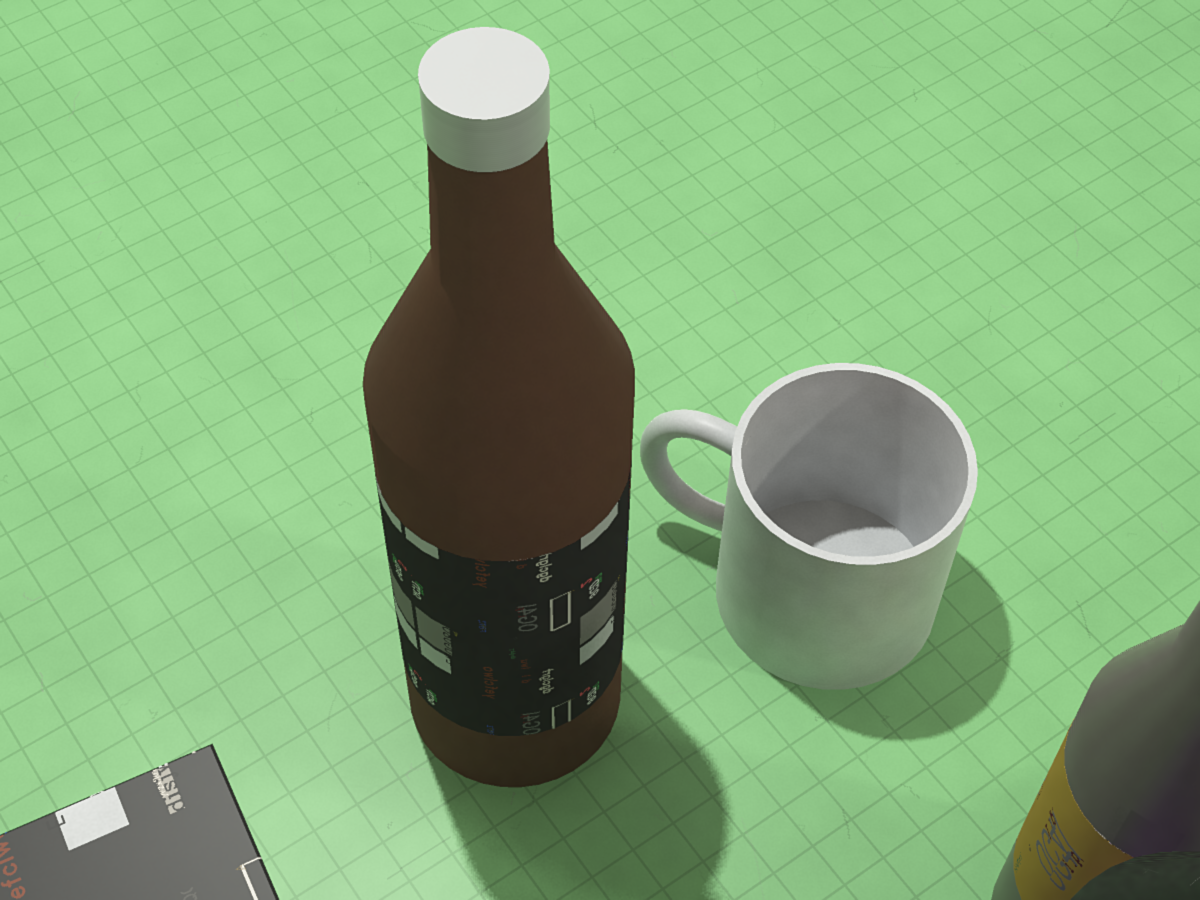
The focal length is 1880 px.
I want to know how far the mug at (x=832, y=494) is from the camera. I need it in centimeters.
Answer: Around 71.6 cm
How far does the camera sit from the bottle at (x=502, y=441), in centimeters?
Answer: Around 49.4 cm
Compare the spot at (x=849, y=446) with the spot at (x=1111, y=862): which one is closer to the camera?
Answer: The spot at (x=1111, y=862)
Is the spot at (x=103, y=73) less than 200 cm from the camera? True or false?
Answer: True
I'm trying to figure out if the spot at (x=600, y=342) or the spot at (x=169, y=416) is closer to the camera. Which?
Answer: The spot at (x=600, y=342)
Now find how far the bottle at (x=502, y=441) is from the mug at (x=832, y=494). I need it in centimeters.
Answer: Around 25.1 cm
